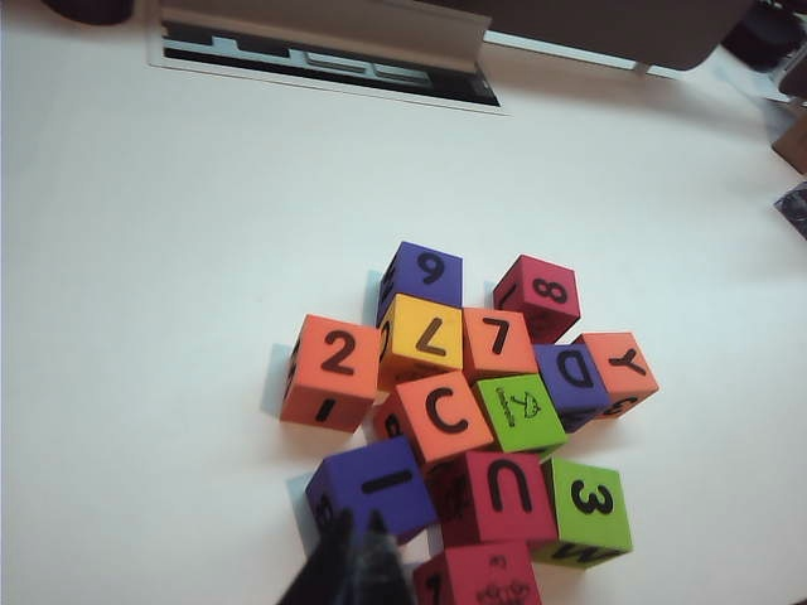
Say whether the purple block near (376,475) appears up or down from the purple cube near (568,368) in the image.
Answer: down
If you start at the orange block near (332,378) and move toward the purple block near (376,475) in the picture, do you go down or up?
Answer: down
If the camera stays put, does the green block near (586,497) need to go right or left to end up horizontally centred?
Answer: left
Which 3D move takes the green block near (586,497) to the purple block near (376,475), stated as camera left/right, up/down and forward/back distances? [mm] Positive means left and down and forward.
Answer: [127, -25, -40]
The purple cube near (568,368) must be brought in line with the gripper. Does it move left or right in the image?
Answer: left
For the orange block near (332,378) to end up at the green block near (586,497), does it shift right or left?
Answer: right
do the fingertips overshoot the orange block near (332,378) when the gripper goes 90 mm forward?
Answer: nope
